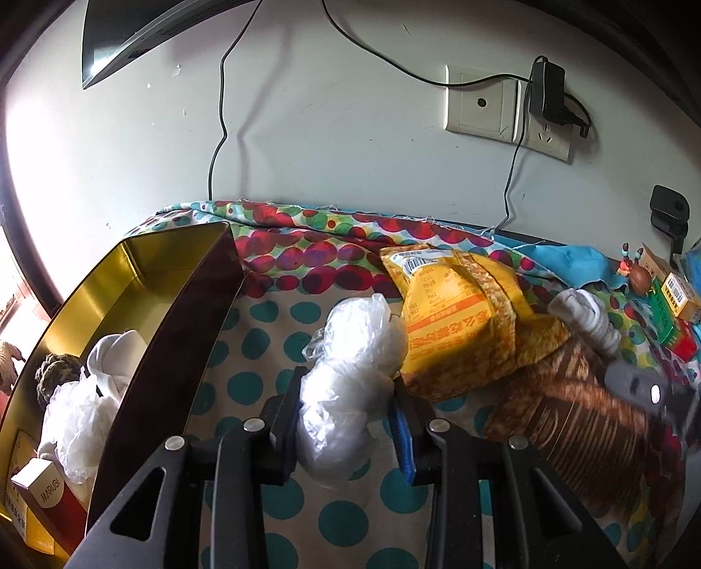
[request] Which of the yellow snack bag at x=455, y=320 and the crumpled white plastic bag at x=350, y=372 is the camera farther from? Answer in JSON.
[reply] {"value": "yellow snack bag"}
[request] What's the camera's distance to the open gold tin at x=144, y=271, in mm? A rough figure will do. Answer in JSON.
[reply] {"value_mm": 240}
[request] How much distance lies between the crumpled white plastic bag at x=350, y=372 and the yellow snack bag at x=455, y=320, point to point, in mm? A rough figure will do. Answer in JSON.
[reply] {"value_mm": 74}
[request] Check whether the crumpled white plastic bag at x=350, y=372 measures more than 20 millimetres from side to side. Answer in JSON.
[reply] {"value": true}
